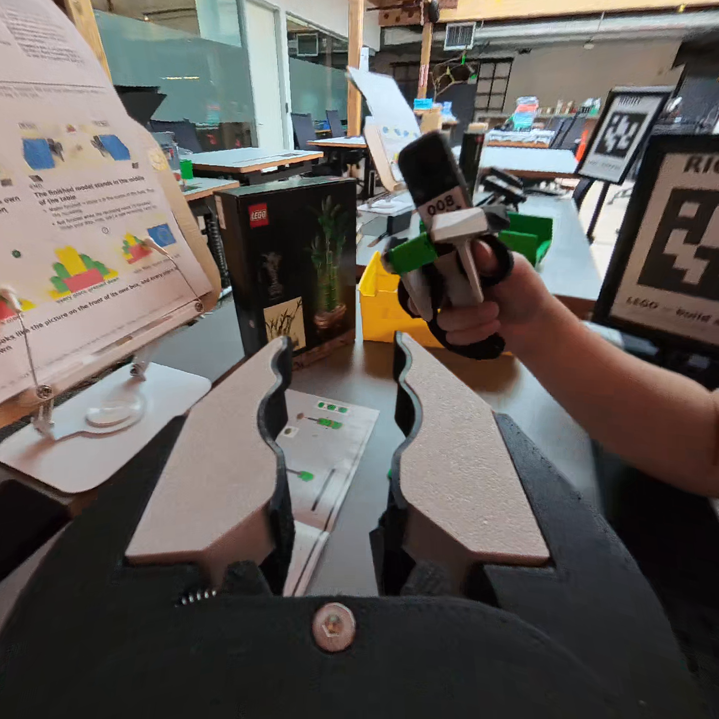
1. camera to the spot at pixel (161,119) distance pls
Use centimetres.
Close to 438.7 cm.
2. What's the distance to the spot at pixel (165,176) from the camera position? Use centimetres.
45.1 cm from the camera.
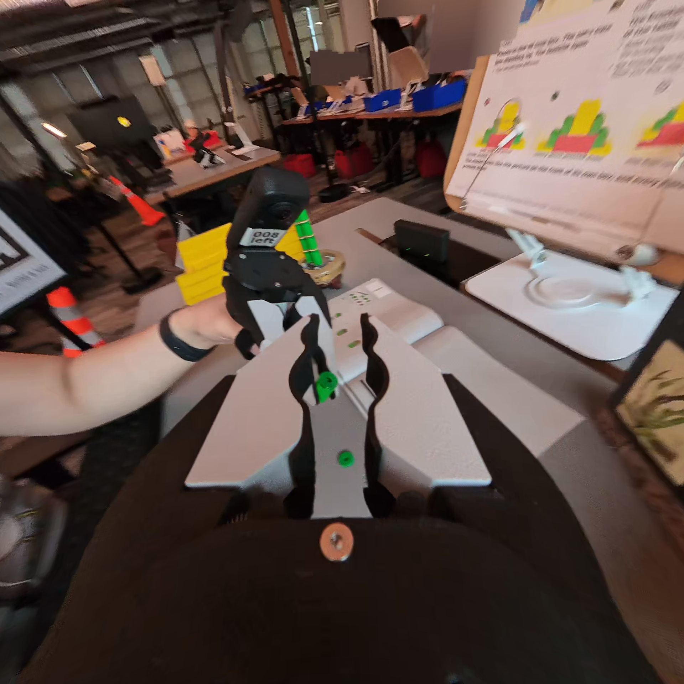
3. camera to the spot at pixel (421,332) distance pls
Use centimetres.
Close to 41.6 cm.
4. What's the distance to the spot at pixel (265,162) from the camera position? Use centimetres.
161.2 cm from the camera.
